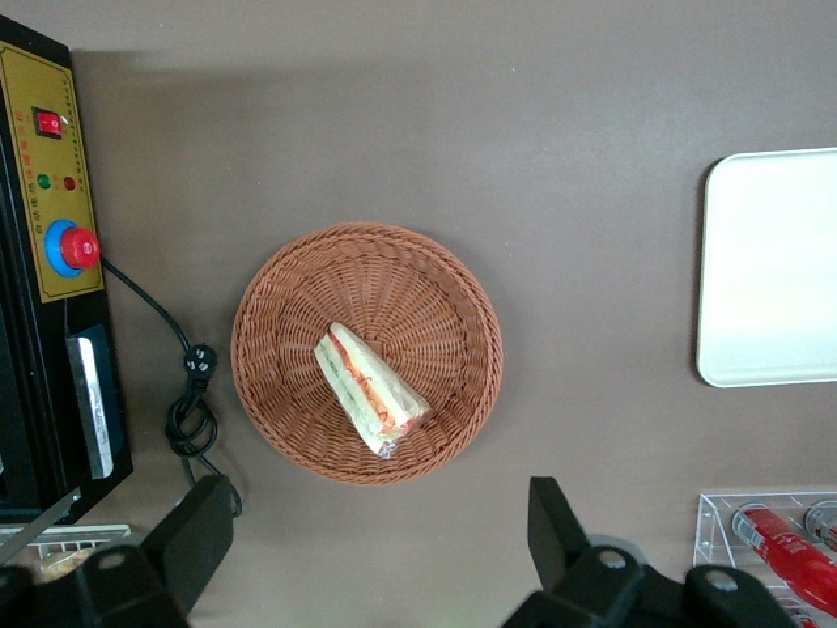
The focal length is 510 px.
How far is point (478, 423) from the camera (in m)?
0.56
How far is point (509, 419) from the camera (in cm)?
61.6
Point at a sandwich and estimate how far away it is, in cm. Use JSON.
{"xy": [370, 389], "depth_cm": 50.6}
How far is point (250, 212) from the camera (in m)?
0.57
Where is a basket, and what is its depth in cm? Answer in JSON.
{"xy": [444, 281], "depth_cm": 55.0}
